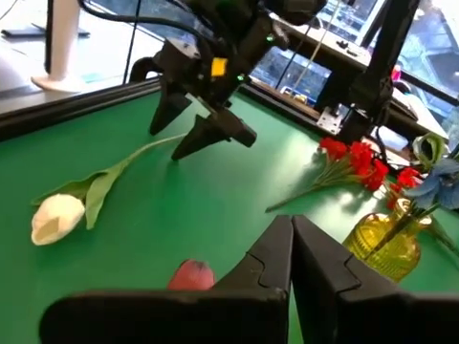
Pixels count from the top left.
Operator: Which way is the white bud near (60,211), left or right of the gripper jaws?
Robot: Easy: left.
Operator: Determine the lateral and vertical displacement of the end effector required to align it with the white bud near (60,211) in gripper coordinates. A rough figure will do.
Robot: It's 17 centimeters to the left and 5 centimeters down in the gripper's frame.
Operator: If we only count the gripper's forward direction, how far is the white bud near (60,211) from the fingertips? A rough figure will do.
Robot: 12 centimeters.
